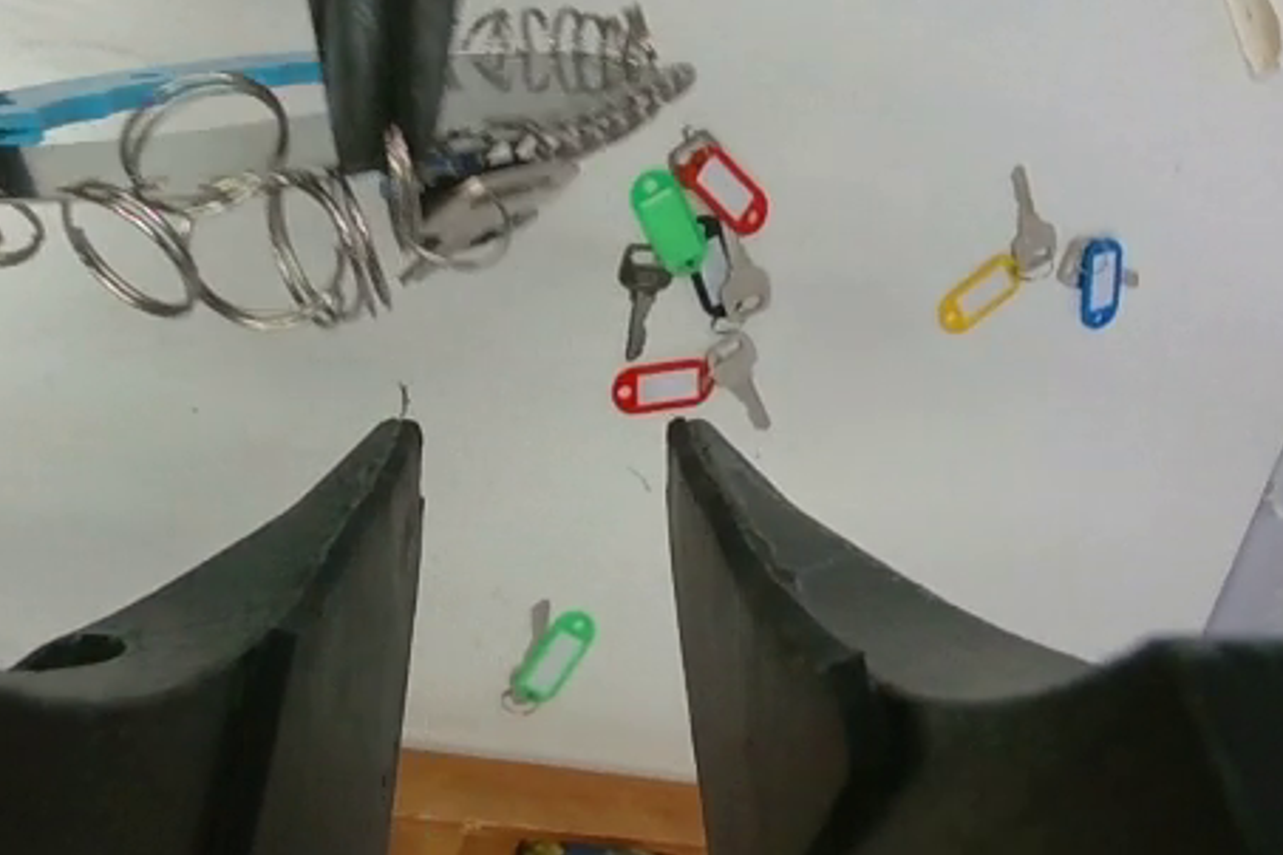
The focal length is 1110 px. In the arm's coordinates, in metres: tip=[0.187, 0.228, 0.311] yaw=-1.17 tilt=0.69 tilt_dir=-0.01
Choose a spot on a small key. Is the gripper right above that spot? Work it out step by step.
Small key: pixel (734, 355)
Spot straight below the gripper: (302, 161)
Error right in the image ≈ 0.189 m
Error up in the image ≈ -0.095 m
Image right, in the arm's axes = (cos(yaw), sin(yaw)) = (cos(-1.17), sin(-1.17)) = (0.390, -0.921)
Image up, in the arm's axes = (-sin(yaw), cos(yaw)) = (0.921, 0.390)
Move = error right × image right + error up × image up = 0.189 × (0.390, -0.921) + (-0.095) × (0.921, 0.390) = (-0.014, -0.211) m
Target = tip + move = (0.187, 0.228) + (-0.014, -0.211) = (0.173, 0.017) m
Length of the move = √((-0.014)² + (-0.211)²) = 0.211 m
Lined up (within 0.02 m)? 0.211 ≥ 0.02, so no
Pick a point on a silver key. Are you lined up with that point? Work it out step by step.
Silver key: pixel (746, 290)
Spot straight below the gripper: (302, 161)
Error right in the image ≈ 0.191 m
Error up in the image ≈ -0.065 m
Image right, in the arm's axes = (cos(yaw), sin(yaw)) = (cos(-1.17), sin(-1.17)) = (0.390, -0.921)
Image up, in the arm's axes = (-sin(yaw), cos(yaw)) = (0.921, 0.390)
Move = error right × image right + error up × image up = 0.191 × (0.390, -0.921) + (-0.065) × (0.921, 0.390) = (0.015, -0.201) m
Target = tip + move = (0.187, 0.228) + (0.015, -0.201) = (0.202, 0.027) m
Length of the move = √(0.015² + (-0.201)²) = 0.202 m
Lined up (within 0.02 m)? 0.202 ≥ 0.02, so no
